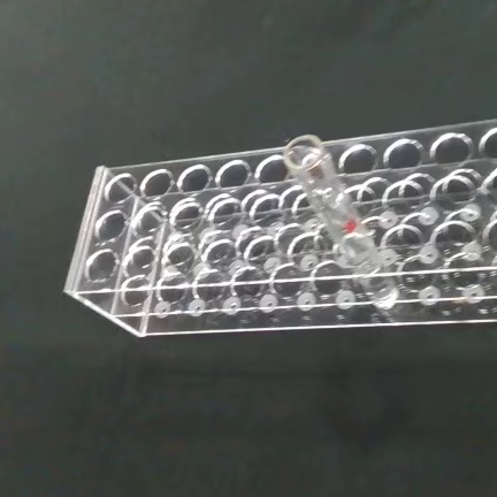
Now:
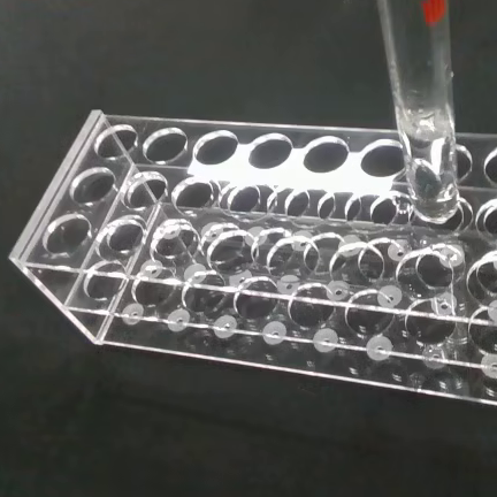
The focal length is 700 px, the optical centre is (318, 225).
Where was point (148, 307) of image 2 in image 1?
[172, 304]
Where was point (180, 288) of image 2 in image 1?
[190, 289]
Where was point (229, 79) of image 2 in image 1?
[197, 105]
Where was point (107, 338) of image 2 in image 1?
[148, 331]
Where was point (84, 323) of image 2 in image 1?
[129, 324]
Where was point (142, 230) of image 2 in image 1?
[153, 252]
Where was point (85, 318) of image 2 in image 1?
[129, 320]
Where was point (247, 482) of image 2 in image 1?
[269, 413]
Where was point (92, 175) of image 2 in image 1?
[108, 217]
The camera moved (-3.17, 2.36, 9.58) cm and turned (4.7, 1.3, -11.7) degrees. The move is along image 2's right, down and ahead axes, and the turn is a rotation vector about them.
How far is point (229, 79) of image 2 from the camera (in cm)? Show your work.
Same point in image 1: (197, 105)
Lens distortion: small
Without the rotation = (197, 105) rotated by (-4.7, -1.3, 11.7) degrees = (203, 139)
Parallax in y = 139 - 79 = 60 px
Pixels from centre = 139 - 225 = -86 px
Depth = (focal length * move down - pixels from centre * move ahead) / parallax = (700 * 2.36 - (-86) * 9.58) / 60 = (1652 - (-823.88)) / 60 = 2475.88 / 60 = 41.3 cm
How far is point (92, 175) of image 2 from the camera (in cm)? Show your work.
Same point in image 1: (108, 217)
Lens distortion: small
Without the rotation = (108, 217) rotated by (-4.7, -1.3, 11.7) degrees = (91, 230)
Parallax in y = 230 - 175 = 55 px
Pixels from centre = 230 - 225 = 5 px
Depth = (focal length * move down - pixels from centre * move ahead) / parallax = (700 * 2.36 - 5 * 9.58) / 55 = (1652 - 47.9) / 55 = 1604.1 / 55 = 29.2 cm
